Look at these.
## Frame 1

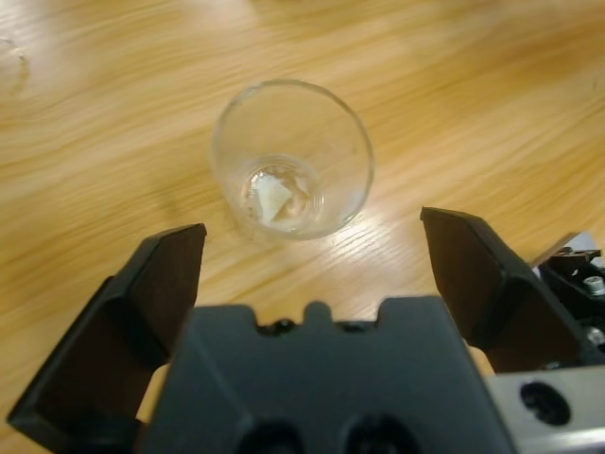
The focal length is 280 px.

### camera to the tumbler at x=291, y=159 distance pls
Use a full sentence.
The tumbler at x=291, y=159 lies at roughly 208 millimeters from the camera.

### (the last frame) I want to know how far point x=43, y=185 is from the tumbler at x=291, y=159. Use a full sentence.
The 3D distance between point x=43, y=185 and the tumbler at x=291, y=159 comes to 159 millimeters.

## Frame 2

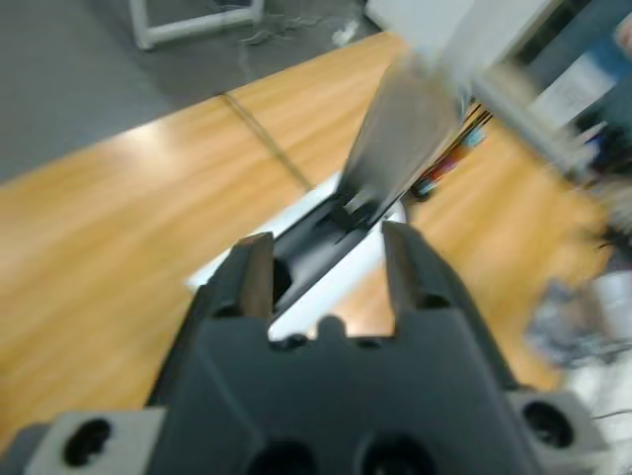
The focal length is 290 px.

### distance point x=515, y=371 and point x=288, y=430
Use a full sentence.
A straight line from point x=515, y=371 to point x=288, y=430 would be 593 millimeters long.

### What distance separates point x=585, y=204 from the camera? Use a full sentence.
Looking through the camera, point x=585, y=204 is about 759 millimeters away.

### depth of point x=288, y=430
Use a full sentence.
The distance between the lens and point x=288, y=430 is 42 millimeters.

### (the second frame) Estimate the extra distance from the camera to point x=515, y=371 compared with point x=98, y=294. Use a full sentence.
Point x=515, y=371 is more remote from the camera than point x=98, y=294 by 126 millimeters.

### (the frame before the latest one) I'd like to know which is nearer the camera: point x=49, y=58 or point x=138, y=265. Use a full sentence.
Out of point x=49, y=58 and point x=138, y=265, closest to the camera is point x=138, y=265.

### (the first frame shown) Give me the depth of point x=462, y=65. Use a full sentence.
The distance from the camera to point x=462, y=65 is 251 millimeters.

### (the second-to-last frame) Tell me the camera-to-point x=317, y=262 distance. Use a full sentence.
Relative to the camera, point x=317, y=262 sits at a depth of 206 millimeters.

